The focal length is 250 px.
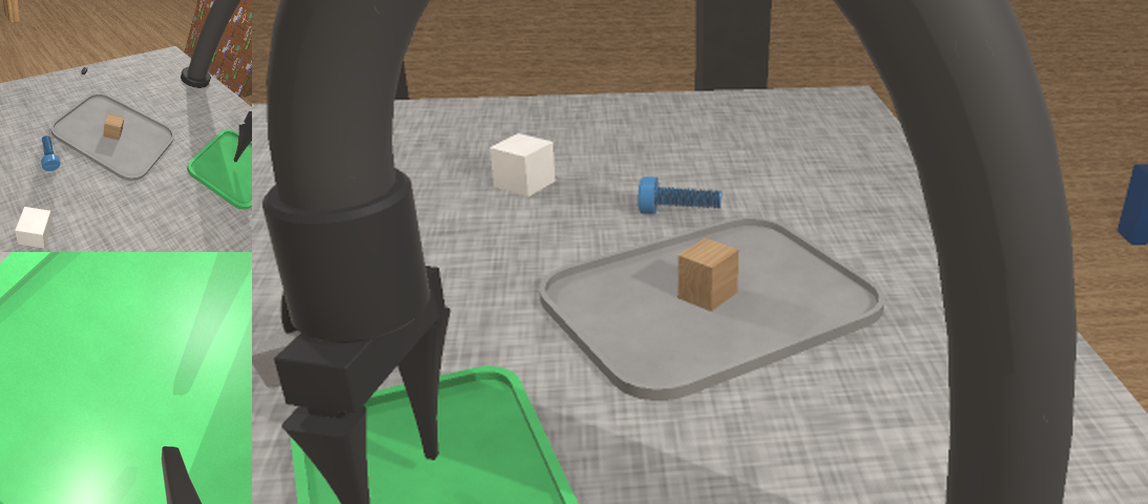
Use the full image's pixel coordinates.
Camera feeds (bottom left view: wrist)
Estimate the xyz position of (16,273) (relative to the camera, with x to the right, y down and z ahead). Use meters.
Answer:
(-0.034, -0.032, 0.076)

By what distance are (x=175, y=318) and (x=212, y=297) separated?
0.045 ft

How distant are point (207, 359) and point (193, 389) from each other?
0.043ft

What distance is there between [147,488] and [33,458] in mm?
55

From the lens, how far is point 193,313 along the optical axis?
3.35 inches

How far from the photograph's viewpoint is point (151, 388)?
9.7 cm

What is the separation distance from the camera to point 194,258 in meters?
0.079

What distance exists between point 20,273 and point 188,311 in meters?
0.055

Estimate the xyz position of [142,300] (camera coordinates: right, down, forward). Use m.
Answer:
(0.005, -0.027, 0.084)

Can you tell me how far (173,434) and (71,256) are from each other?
78mm

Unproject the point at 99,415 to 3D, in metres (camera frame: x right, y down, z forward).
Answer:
(-0.011, 0.015, 0.102)

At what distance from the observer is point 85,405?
0.101 meters

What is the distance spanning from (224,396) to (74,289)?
0.225ft

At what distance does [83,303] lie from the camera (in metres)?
0.086

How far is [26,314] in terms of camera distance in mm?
88

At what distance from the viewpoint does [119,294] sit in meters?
0.084

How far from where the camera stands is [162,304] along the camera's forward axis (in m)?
0.084

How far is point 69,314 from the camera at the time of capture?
8.7cm
